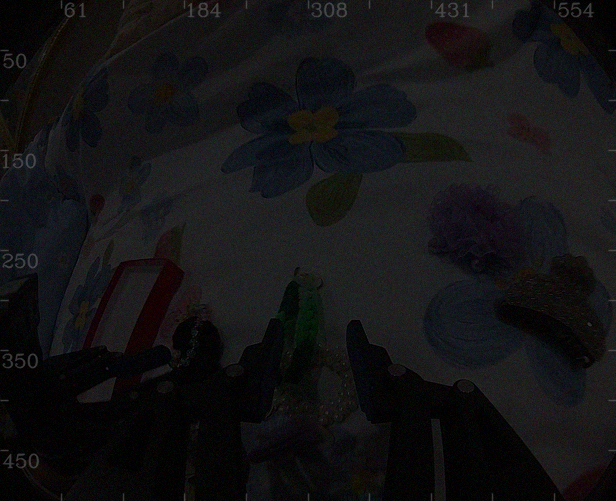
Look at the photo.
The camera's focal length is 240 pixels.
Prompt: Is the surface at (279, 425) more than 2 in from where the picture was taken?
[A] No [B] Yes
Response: [B] Yes

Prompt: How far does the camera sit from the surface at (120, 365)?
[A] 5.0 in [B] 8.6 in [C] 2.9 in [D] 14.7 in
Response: [A] 5.0 in

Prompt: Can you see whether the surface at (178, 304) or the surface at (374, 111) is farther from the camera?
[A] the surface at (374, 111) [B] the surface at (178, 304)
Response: [A] the surface at (374, 111)

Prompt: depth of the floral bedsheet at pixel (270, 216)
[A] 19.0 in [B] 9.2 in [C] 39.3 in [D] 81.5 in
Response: [B] 9.2 in

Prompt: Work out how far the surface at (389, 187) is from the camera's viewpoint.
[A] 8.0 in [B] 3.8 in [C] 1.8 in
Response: [A] 8.0 in

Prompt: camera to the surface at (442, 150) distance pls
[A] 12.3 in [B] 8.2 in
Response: [B] 8.2 in

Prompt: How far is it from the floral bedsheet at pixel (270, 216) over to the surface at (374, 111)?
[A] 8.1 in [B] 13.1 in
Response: [A] 8.1 in

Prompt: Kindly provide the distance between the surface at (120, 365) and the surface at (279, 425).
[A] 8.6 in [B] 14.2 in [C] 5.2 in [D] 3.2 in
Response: [C] 5.2 in

